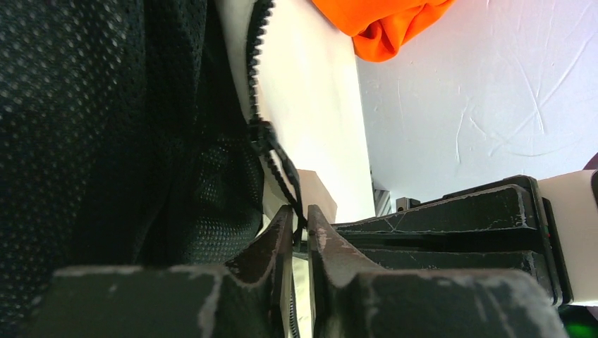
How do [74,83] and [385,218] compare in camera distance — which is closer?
[74,83]

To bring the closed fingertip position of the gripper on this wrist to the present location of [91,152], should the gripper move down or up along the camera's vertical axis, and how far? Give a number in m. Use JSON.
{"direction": "up", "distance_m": 0.024}

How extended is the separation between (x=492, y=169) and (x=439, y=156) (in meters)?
0.090

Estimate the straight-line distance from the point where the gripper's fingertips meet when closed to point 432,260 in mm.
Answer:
70

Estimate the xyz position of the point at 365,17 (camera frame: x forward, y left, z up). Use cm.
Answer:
(34.9, -7.1, 17.5)

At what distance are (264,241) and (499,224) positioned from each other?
11.4cm

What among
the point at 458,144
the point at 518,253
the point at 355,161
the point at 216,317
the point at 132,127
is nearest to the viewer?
the point at 216,317

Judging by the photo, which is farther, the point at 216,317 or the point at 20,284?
the point at 20,284

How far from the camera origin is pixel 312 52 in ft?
1.090

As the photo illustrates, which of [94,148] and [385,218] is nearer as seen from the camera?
[94,148]

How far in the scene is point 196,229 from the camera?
0.463 ft

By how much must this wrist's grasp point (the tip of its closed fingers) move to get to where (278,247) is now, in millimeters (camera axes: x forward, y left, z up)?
(-60, 5, -4)

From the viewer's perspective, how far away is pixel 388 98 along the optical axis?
0.544 metres

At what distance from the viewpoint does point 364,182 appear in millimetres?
524

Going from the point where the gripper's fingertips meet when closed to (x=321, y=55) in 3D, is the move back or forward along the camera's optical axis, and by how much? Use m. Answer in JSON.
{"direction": "forward", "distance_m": 0.199}

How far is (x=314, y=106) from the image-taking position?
0.346m

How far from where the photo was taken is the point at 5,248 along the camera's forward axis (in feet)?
0.276

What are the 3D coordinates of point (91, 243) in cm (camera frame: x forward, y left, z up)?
(10.3, 7.3, -2.5)

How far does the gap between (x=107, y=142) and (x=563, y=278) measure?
191mm

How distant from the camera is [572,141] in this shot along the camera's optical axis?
454 millimetres

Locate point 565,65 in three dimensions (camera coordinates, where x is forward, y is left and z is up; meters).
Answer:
(0.408, -0.354, 0.142)

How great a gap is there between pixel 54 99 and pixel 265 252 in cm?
7.0

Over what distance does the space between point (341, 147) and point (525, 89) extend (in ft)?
0.947

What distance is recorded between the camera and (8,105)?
0.074 m

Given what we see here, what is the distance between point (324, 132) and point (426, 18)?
221 mm

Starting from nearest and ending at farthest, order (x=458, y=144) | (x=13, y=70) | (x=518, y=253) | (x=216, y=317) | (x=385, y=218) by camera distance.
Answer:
1. (x=216, y=317)
2. (x=13, y=70)
3. (x=518, y=253)
4. (x=385, y=218)
5. (x=458, y=144)

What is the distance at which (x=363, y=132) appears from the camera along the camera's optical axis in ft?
1.631
